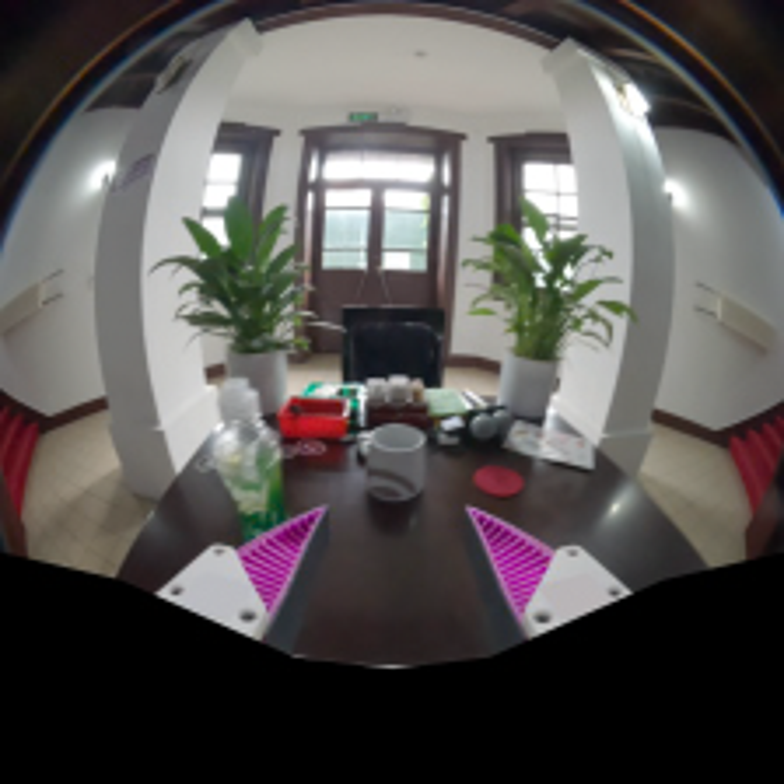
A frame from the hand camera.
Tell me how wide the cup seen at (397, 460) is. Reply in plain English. 89 millimeters or so.
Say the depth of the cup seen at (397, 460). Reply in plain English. Roughly 426 millimeters from the viewpoint.
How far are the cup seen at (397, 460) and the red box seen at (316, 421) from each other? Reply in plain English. ~233 millimeters
